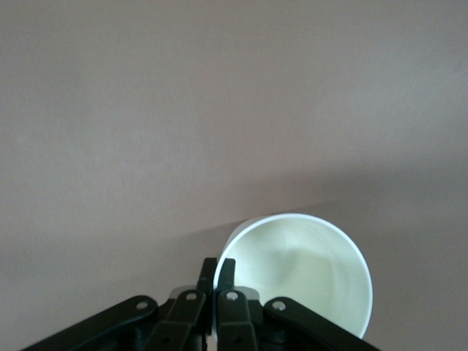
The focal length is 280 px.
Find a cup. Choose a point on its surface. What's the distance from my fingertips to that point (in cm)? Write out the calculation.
Where the fingertips would meet: pixel (218, 285), depth ≈ 16.4 cm
Cup: pixel (296, 256), depth ≈ 20.5 cm
Ahead = object depth − fingertip depth = 20.5 − 16.4 = 4.1 cm
Right of the fingertips ≈ 5.4 cm
Down from the fingertips ≈ -0.6 cm
Straight-line distance = √(ahead² + right² + down²) = √(4.1² + 5.4² + (-0.6)²) = 6.8 cm
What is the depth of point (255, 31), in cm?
21.4
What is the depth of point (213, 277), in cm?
14.0
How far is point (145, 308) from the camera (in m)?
0.109
